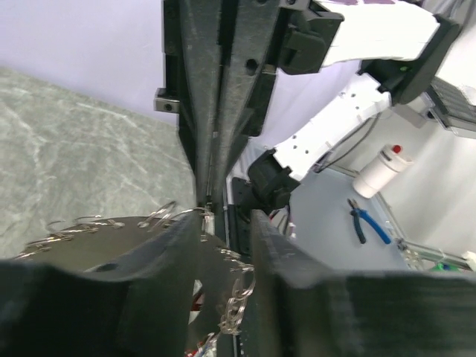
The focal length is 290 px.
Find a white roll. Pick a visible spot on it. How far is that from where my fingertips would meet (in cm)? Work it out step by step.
Where the fingertips would meet: at (225, 215), depth ≈ 14.9 cm
White roll: at (383, 168), depth ≈ 82.9 cm
Ahead = object depth − fingertip depth = 82.9 − 14.9 = 68.0 cm
Right of the fingertips ≈ 42.5 cm
Down from the fingertips ≈ -5.2 cm
Distance = √(ahead² + right² + down²) = √(68.0² + 42.5² + (-5.2)²) = 80.4 cm
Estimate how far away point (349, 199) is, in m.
0.824
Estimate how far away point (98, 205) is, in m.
0.464
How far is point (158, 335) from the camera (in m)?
0.076
